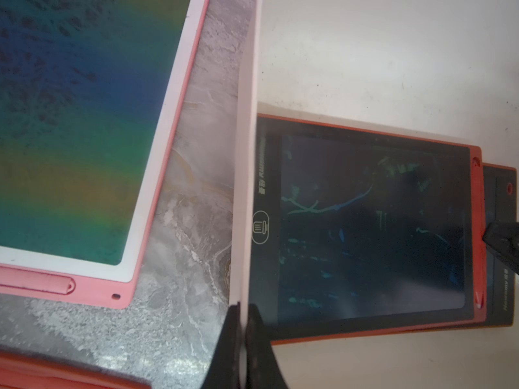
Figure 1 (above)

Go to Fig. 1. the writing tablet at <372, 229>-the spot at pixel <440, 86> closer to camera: the writing tablet at <372, 229>
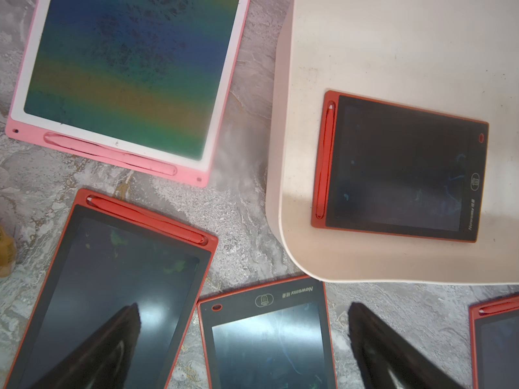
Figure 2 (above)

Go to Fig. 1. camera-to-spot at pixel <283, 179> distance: 15.3 centimetres
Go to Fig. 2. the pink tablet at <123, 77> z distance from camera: 20.3 centimetres
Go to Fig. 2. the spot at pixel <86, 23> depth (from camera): 19.5 centimetres
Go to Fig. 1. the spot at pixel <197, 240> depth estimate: 15.1 centimetres
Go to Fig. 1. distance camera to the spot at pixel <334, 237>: 16.5 centimetres
